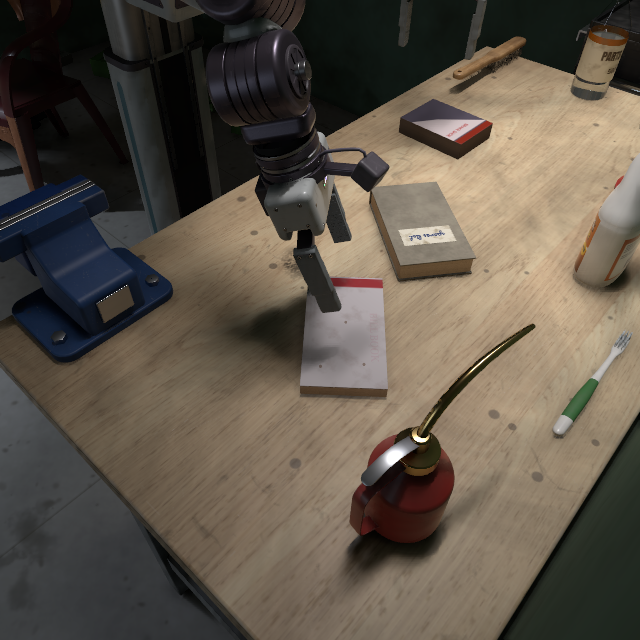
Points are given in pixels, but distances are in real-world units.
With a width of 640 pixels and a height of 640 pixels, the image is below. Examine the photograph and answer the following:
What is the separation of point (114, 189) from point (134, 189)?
8.5 cm

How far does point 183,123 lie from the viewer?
1344 mm

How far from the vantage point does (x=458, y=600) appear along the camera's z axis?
1.639 feet

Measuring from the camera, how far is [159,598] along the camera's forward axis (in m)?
1.338

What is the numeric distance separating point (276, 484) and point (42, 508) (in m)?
1.182

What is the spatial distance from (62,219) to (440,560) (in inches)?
21.56

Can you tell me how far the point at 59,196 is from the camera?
0.685 metres

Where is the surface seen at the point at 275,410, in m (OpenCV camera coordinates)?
(-0.049, 0.100, 0.631)

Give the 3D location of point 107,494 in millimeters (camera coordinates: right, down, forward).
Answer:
(-563, 463, 1511)

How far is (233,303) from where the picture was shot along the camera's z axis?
0.741 m

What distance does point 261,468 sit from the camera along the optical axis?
1.912ft

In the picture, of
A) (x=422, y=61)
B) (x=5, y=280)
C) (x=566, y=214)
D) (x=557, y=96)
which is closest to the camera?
(x=566, y=214)

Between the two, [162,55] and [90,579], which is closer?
[162,55]

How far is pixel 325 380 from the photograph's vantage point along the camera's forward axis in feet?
2.097

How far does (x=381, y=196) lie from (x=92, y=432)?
1.691 ft

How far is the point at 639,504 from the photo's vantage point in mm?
270

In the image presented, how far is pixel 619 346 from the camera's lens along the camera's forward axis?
68.8 centimetres

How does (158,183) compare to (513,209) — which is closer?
(513,209)

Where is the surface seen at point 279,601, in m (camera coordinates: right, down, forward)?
(-0.035, 0.246, 0.497)

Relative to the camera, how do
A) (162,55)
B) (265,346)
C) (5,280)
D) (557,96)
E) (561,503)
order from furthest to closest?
(5,280) > (162,55) > (557,96) > (265,346) > (561,503)

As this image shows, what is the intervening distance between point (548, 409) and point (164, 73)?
105.6 centimetres

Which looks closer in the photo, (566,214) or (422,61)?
(566,214)

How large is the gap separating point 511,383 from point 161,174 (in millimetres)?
1029
